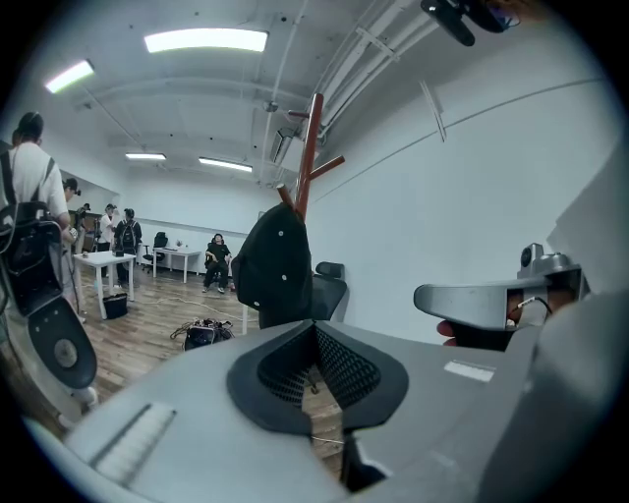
Input: What depth does the camera see the spot at pixel <375, 129> at (cm)? A rough figure will do. Spell it out.
Output: one hundred twenty-nine centimetres
Input: What depth does the camera see the wooden coat stand at <312, 148> at (cm)? A rough figure will do. Spell it out.
Output: thirty-three centimetres
Input: What depth does the camera see the spot at pixel <382, 177> at (cm)? A rough figure will do. Spell it out.
Output: one hundred eighteen centimetres
Input: What depth does the camera see the spot at pixel <244, 319> at (cm)? A rough figure will do. Spell it out.
Output: one hundred fifty-six centimetres
Input: What depth does the camera see the spot at pixel <380, 173> at (cm)? A rough figure will do. Spell it out.
Output: one hundred twenty-one centimetres
Input: What depth does the camera see the spot at pixel <330, 115> at (cm)? A rough figure will do. Spell it out.
Output: one hundred thirty-three centimetres
